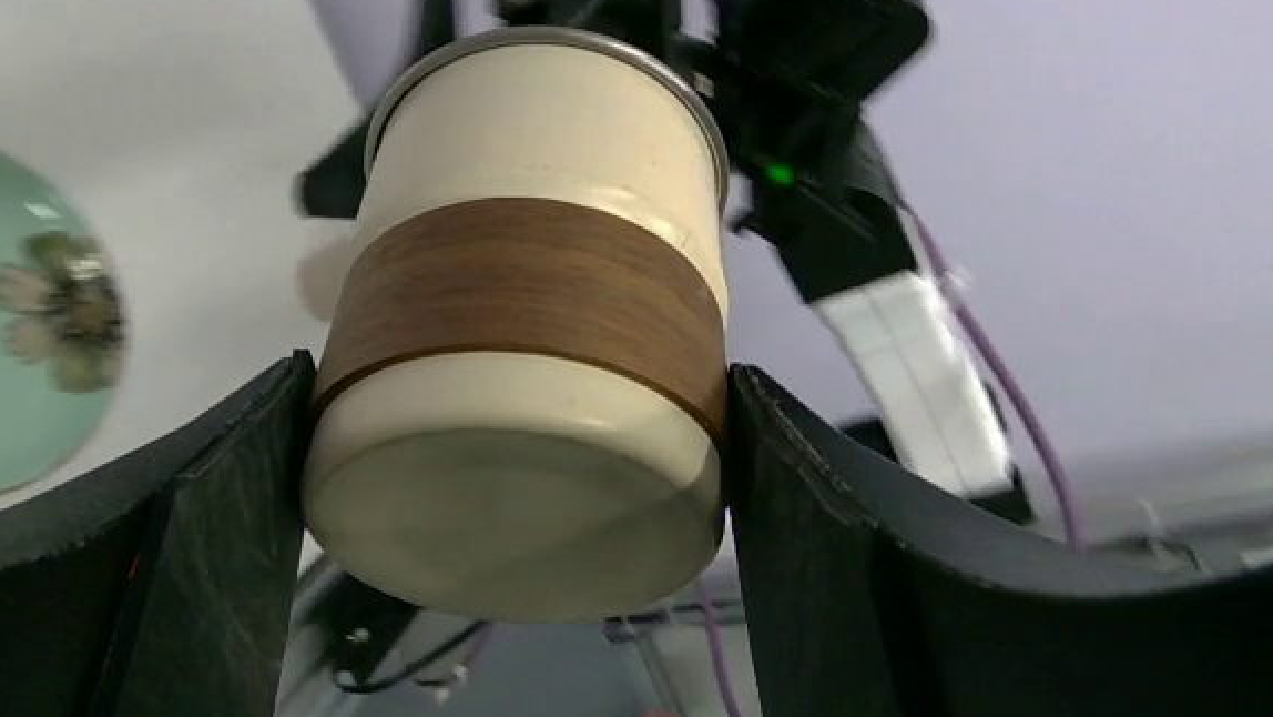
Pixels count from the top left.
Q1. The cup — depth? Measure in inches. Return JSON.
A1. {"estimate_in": 4}

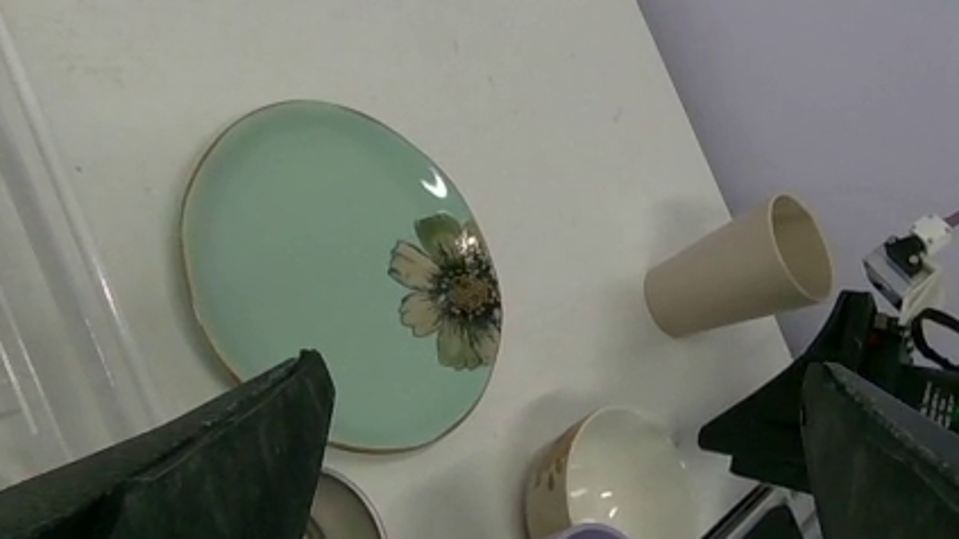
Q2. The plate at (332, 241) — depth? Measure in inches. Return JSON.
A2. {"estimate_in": 19}

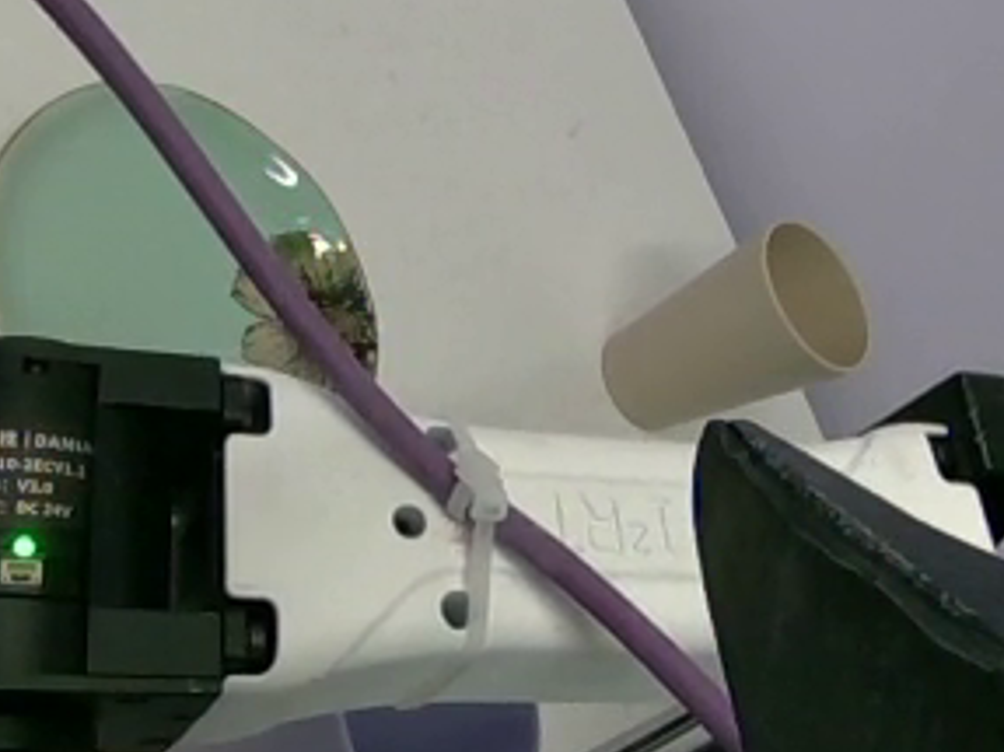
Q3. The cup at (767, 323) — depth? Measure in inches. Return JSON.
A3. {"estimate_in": 27}

